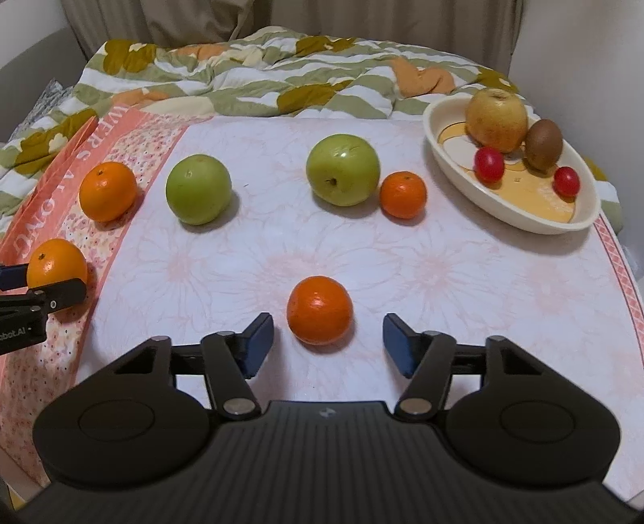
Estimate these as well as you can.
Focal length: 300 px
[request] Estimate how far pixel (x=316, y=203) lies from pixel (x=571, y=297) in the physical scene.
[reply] My estimate is 8.8 inches.
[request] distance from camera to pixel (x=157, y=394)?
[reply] Maybe 2.2 inches.
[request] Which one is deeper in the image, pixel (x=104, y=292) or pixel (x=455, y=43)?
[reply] It would be pixel (x=455, y=43).
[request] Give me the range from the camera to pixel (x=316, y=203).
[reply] Approximately 9.2 inches.
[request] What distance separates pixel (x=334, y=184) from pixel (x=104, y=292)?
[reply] The distance is about 7.7 inches.
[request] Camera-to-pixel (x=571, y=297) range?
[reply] Maybe 7.1 inches.
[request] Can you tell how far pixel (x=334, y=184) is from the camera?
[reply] The depth is 8.3 inches.
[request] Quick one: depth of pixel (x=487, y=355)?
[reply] Depth: 3.0 inches.
